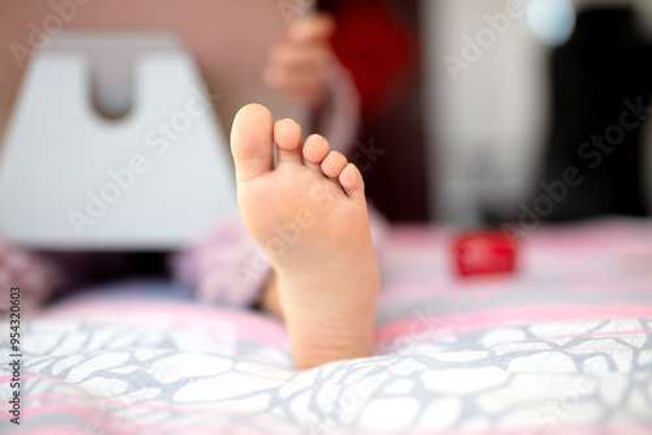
[request] From where this photo was taken, how far away is the spot at pixel (181, 176)? Tell me briefly.
[reply] Somewhere near 109.9 centimeters.
[request] Camera distance of the red object at (484, 253)? Tell me briefly.
[reply] Roughly 115.5 centimeters from the viewpoint.
[request] Need depth of the spot at pixel (121, 91) from the camera. Tell me briefly.
[reply] Approximately 112.4 centimeters.
[request] is the spot at pixel (30, 102) closer than 53 centimeters to the camera
Reply YES or NO.
[reply] NO
[request] Find the depth of the spot at pixel (312, 255). Tell me briefly.
[reply] Maybe 84.1 centimeters.
[request] The red object at (484, 253) is how far from the spot at pixel (181, 176)? Tell me briefly.
[reply] 38.4 centimeters
